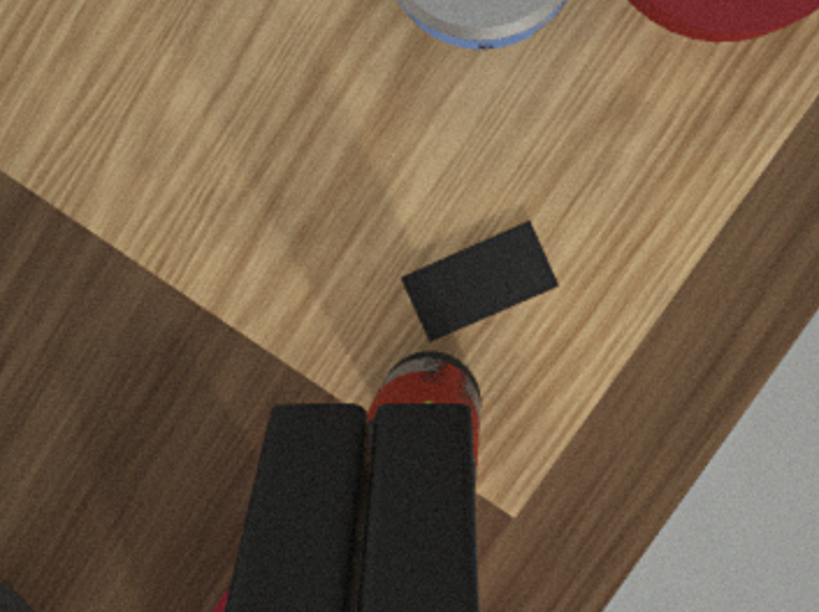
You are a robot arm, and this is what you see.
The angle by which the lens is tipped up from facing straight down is 11 deg.
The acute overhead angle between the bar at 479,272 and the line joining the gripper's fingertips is 24 deg.
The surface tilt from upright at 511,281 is 90 deg.
